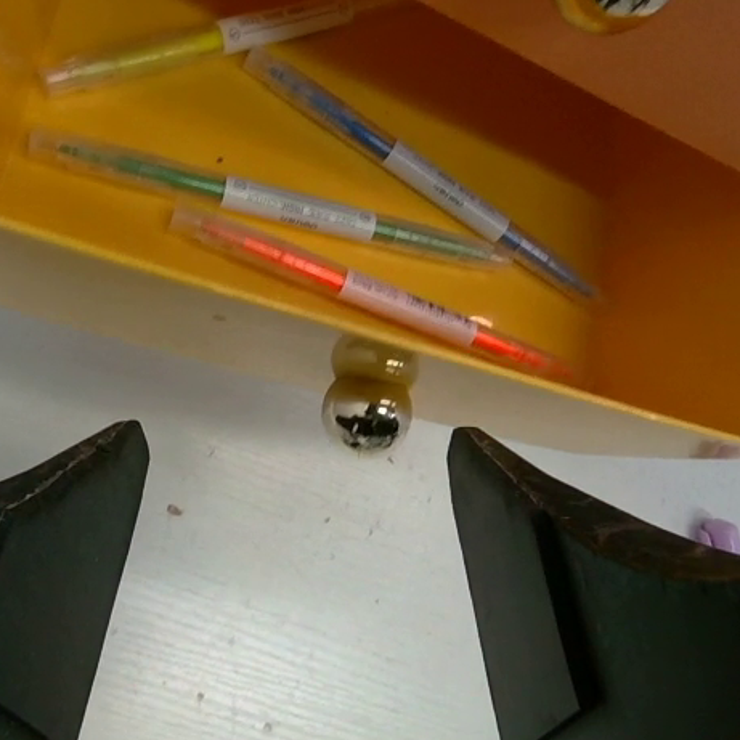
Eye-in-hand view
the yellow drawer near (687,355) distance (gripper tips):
5.2 inches
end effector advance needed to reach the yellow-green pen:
4.7 inches
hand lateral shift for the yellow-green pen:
Left 0.9 inches
